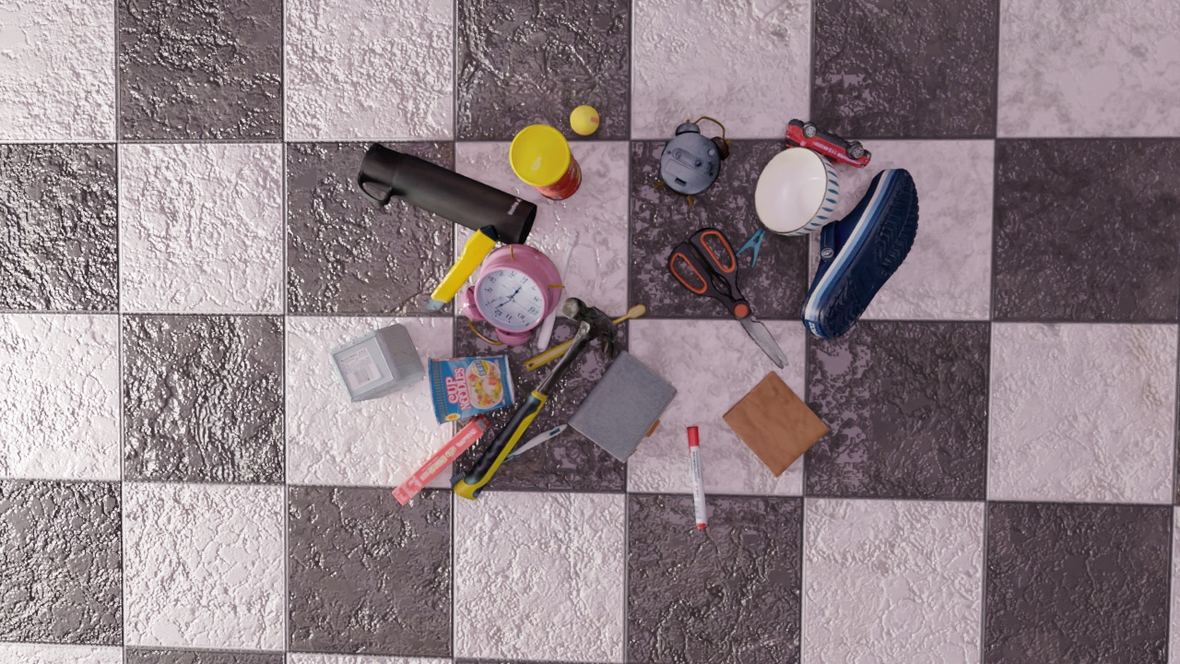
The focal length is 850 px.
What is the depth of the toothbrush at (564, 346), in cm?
119.8
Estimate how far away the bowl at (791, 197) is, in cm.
113.5
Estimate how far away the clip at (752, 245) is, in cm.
117.8
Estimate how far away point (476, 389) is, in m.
1.126
